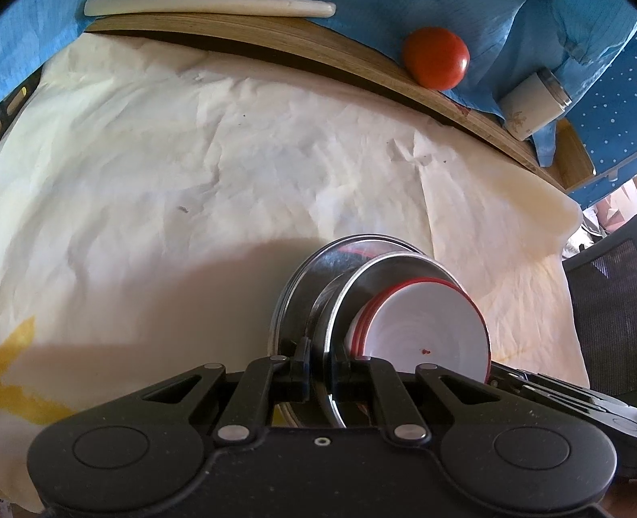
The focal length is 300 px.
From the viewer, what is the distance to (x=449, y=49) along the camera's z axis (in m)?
0.21

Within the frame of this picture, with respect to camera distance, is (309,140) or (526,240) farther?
(526,240)

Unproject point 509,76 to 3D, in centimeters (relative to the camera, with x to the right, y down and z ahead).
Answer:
(25.5, -25.0, 29.0)

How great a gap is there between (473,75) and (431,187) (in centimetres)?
17.3

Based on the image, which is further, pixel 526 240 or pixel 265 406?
pixel 526 240

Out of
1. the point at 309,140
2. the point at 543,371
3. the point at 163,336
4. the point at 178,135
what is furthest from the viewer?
the point at 543,371

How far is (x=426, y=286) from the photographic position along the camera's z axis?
14.7cm

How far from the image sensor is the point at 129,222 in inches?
6.47

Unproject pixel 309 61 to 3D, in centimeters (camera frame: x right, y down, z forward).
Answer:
(-1.0, -19.4, 25.0)

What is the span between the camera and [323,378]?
11.8 cm

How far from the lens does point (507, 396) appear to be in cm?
6.4

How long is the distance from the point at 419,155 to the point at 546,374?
0.33m

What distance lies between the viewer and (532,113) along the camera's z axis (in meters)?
0.28

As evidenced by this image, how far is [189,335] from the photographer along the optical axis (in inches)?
6.25

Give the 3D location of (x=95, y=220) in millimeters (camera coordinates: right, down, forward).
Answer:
(-143, -26, 154)

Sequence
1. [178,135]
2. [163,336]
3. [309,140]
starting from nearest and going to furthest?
[163,336] → [178,135] → [309,140]

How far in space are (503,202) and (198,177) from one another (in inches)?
15.32

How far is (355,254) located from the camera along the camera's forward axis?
0.18 meters

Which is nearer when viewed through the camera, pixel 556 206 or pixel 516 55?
pixel 516 55

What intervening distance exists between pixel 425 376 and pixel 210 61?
0.31m

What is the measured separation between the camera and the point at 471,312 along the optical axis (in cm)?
15.3

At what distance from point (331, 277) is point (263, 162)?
0.11 m

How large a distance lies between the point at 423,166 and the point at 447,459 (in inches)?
12.36
